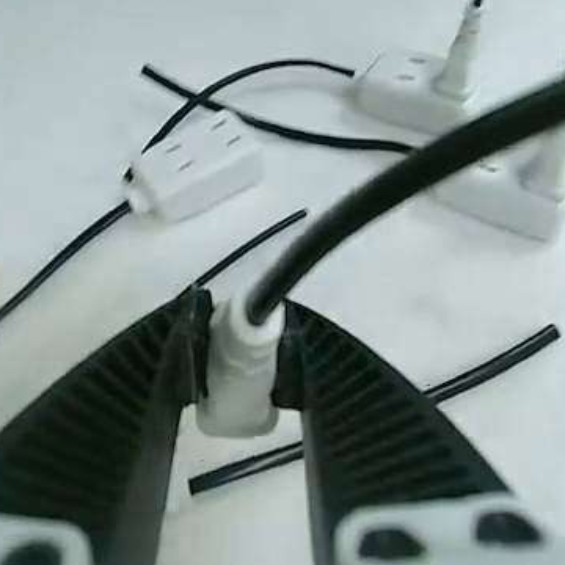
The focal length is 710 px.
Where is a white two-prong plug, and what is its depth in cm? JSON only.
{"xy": [237, 382], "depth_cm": 12.4}
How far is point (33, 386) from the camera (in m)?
0.249
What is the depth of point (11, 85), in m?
0.372
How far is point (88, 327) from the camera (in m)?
0.264
